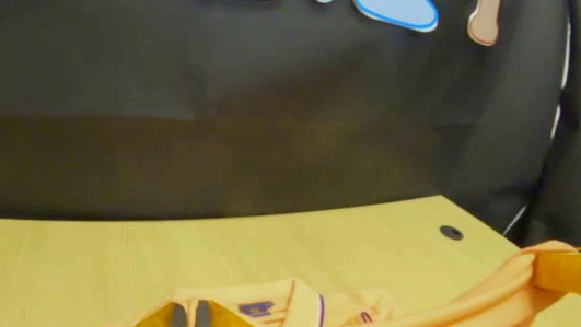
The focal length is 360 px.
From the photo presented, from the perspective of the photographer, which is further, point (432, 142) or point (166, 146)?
point (432, 142)

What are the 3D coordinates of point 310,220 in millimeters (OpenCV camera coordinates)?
(36, 106, 579)

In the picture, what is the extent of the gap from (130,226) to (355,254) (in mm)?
335

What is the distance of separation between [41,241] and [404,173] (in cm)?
63.3

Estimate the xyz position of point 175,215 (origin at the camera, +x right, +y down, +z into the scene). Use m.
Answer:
(-0.161, 0.087, 0.475)

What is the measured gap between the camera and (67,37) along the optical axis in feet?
0.95

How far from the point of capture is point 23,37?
0.27 m

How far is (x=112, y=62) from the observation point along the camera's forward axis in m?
0.33

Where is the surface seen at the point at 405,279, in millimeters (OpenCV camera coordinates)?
(183, 192, 484)

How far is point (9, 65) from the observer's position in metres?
0.27

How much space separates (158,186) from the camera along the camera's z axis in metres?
0.43

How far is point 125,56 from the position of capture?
33.2 centimetres

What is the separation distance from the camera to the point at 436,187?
0.77 meters

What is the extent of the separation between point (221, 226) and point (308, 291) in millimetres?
177

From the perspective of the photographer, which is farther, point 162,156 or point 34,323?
point 162,156

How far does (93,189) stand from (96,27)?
0.764 feet

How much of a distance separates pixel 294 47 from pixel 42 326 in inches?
18.38

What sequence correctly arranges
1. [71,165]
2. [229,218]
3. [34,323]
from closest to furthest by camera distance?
1. [34,323]
2. [71,165]
3. [229,218]

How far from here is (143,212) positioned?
17.65 inches

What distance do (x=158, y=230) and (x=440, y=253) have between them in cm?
47.7

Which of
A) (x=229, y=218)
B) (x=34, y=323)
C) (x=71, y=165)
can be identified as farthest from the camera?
(x=229, y=218)

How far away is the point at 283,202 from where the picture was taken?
0.56 metres

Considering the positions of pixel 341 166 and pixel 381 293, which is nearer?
pixel 381 293
